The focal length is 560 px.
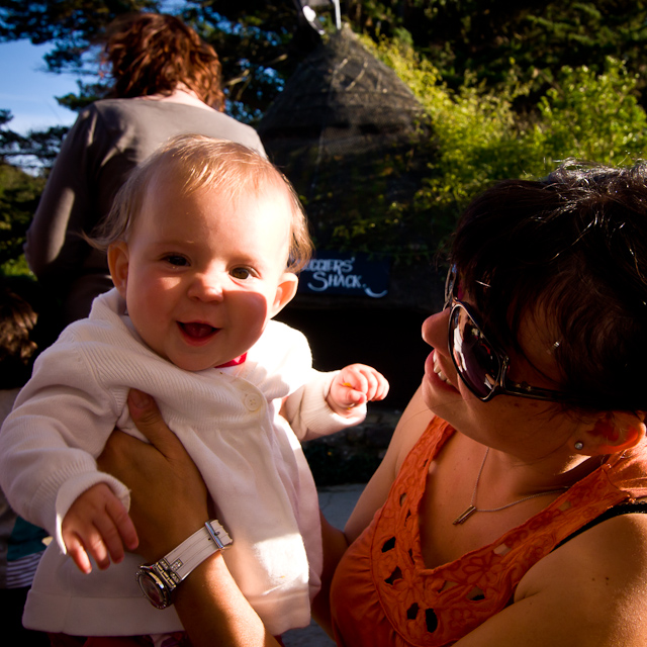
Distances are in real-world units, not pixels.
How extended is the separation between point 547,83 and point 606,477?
11.0 m

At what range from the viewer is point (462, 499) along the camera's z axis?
145 centimetres

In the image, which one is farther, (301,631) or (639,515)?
(301,631)

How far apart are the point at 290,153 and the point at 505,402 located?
5.18m

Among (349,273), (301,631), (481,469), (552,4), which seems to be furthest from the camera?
(552,4)

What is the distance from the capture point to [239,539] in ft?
4.35

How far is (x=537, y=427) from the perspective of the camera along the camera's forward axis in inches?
47.9

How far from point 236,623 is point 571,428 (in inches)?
32.9

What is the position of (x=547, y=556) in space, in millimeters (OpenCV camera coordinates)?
(426, 443, 1062)

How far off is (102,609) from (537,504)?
1020 millimetres

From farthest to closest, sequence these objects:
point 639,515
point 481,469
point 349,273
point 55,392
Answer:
point 349,273 > point 481,469 > point 55,392 > point 639,515

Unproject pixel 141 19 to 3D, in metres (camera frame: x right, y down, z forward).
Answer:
(-0.86, -1.44, 2.64)

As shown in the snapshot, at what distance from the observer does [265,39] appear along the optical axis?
40.1ft

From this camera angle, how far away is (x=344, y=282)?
5.14 meters

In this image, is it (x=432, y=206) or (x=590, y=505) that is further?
(x=432, y=206)

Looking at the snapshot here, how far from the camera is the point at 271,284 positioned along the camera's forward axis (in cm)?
150

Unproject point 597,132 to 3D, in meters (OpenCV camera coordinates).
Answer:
(2.39, -1.66, 4.86)

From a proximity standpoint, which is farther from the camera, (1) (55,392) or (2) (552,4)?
(2) (552,4)

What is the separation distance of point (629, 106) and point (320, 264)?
311 centimetres

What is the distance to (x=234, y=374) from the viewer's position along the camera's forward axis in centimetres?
151

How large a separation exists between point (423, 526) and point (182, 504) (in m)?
0.61

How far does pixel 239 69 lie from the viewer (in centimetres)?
1247

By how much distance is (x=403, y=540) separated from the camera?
4.52 ft
